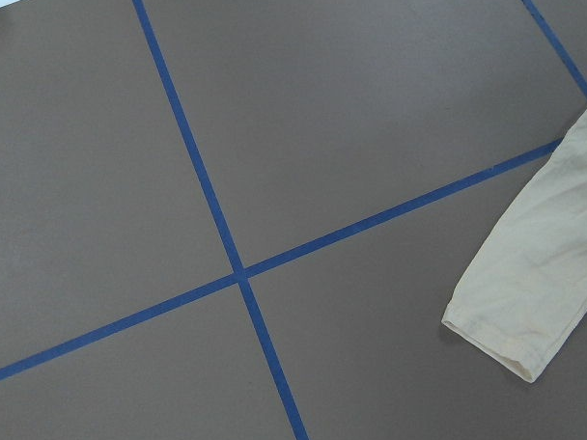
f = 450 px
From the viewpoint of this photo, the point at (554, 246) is 16.4 inches away.
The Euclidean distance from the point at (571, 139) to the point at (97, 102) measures 19.1 inches.
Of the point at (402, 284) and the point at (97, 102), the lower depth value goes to the point at (402, 284).
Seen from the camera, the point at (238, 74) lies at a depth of 19.0 inches.
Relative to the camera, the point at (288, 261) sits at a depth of 16.8 inches.
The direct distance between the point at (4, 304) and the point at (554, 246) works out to 20.5 inches.
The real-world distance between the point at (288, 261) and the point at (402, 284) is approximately 4.3 inches.
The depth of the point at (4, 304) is 16.8 inches.
